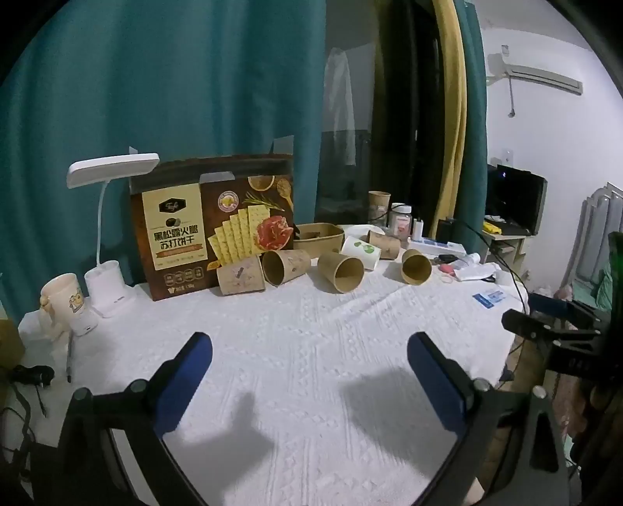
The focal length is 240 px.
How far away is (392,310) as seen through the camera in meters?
0.411

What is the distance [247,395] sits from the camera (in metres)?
0.249

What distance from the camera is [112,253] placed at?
41.8cm

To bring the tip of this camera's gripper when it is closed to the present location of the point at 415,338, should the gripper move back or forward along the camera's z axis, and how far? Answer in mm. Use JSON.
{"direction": "back", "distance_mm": 38}

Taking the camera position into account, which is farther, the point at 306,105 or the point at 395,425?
the point at 306,105

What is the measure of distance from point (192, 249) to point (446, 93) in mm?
1197

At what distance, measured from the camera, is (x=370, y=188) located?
4.336ft

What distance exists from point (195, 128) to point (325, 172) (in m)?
1.100

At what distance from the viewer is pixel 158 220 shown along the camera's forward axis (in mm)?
361

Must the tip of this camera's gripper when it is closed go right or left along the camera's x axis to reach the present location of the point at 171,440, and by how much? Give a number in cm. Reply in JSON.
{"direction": "left", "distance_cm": 14.6}

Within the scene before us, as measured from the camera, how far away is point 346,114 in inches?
49.46

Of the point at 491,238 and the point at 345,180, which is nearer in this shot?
the point at 491,238

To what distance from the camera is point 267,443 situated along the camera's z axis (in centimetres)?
19.4

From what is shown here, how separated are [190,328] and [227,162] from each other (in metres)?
0.300

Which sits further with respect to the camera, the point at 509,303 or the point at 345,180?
the point at 345,180

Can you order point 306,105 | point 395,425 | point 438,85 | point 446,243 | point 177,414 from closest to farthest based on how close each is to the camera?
point 177,414 → point 395,425 → point 306,105 → point 446,243 → point 438,85

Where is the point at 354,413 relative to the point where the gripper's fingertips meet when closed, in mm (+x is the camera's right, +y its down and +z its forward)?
(52, 133, 101)

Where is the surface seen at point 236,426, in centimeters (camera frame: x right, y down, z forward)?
(-7.8, 17.4, 20.8)

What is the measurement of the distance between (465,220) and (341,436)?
3.723 ft

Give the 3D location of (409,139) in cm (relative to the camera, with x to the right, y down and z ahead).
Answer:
(52.3, -65.4, 103.6)

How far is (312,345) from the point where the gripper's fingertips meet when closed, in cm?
21.9

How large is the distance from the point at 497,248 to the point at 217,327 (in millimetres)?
1409

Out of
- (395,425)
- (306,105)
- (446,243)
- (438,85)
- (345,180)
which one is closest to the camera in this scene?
(395,425)

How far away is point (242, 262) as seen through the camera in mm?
434

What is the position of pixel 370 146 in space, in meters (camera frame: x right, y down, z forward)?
(0.359, -0.701, 1.246)

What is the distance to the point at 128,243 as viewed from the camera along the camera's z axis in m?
0.440

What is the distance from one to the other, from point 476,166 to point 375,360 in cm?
107.2
